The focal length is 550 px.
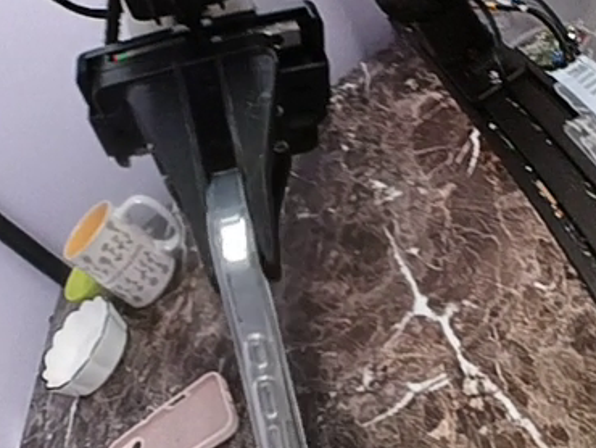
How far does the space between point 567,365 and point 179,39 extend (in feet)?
0.921

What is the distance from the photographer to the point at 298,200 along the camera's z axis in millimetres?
606

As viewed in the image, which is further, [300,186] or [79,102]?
[79,102]

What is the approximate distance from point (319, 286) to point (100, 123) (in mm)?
312

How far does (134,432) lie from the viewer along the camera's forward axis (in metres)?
0.509

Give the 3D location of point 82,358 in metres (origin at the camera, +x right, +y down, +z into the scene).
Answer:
(-0.252, 0.158, 0.604)

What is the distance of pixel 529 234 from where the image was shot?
0.384m

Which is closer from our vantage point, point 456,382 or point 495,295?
point 456,382

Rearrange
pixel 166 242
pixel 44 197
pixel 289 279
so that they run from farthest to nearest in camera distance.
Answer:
pixel 44 197 → pixel 166 242 → pixel 289 279

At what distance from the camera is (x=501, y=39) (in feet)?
1.774

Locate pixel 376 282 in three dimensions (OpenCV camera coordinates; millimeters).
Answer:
(65, 48, 454)

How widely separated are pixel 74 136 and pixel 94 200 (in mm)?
129

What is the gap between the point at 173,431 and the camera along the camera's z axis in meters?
0.479

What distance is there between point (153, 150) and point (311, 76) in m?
0.080

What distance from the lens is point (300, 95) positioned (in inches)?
9.28

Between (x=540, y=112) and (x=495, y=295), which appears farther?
(x=540, y=112)

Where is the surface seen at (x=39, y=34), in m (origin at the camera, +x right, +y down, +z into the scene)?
(-0.375, -0.281, 0.717)

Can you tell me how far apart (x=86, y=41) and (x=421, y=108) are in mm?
490

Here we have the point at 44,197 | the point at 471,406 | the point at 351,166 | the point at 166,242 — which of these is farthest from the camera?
the point at 44,197

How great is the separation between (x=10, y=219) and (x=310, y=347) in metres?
0.713

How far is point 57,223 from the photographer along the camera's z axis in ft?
3.061

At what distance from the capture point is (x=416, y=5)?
19.40 inches

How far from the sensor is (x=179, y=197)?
18.3cm
